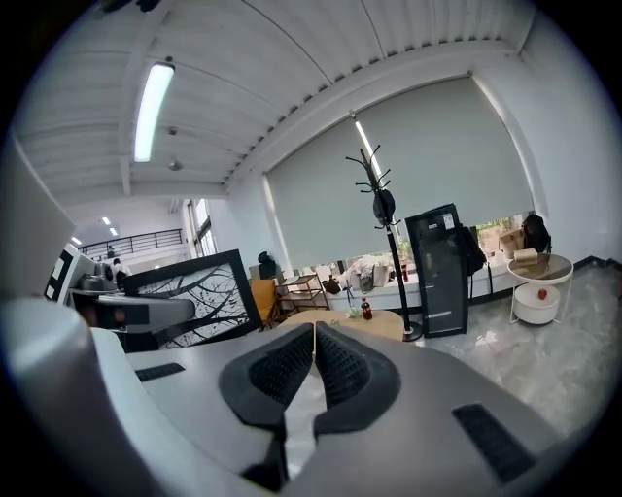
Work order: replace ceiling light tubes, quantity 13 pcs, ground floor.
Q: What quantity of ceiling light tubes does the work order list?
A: 13 pcs
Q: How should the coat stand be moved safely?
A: Hold it upright by its pole and keep its hooks from catching on anything.
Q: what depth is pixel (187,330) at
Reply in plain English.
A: Maybe 0.13 m.
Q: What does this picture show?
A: It is a fisheye view past a dark gripper into a bright room with tables, a black coat stand, large window blinds and a cluttered windowsill.
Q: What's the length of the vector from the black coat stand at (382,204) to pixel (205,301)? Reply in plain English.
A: The distance is about 1.30 m.
